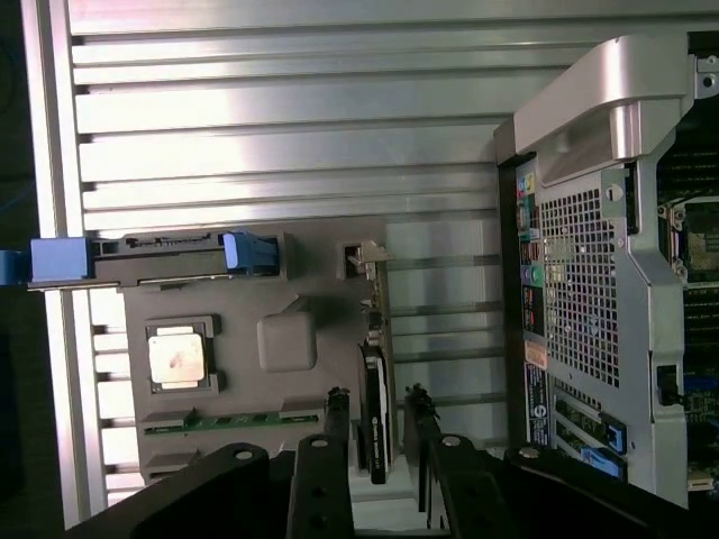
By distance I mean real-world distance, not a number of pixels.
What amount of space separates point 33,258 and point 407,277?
257 mm

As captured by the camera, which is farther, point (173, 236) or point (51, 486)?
point (51, 486)

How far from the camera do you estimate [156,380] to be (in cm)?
34.9

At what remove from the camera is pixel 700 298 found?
36.1 cm

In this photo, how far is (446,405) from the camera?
14.88 inches

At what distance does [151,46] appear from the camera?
0.36 metres

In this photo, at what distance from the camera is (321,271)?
36.6 cm

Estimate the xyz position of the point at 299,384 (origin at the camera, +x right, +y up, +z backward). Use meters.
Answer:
(-0.049, -0.092, -0.368)

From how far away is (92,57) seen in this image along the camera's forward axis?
36.4cm

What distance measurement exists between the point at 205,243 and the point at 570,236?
0.717 feet

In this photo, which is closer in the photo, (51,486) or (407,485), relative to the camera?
(407,485)

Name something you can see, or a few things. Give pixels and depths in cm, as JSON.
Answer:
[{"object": "gpu", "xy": [378, 418], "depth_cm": 29.5}]

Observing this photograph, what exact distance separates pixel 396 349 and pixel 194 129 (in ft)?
0.82

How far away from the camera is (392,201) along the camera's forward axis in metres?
0.37

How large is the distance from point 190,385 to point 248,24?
0.30m

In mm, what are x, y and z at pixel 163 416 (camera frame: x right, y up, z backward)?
(-157, -114, -353)

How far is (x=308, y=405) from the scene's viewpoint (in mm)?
354
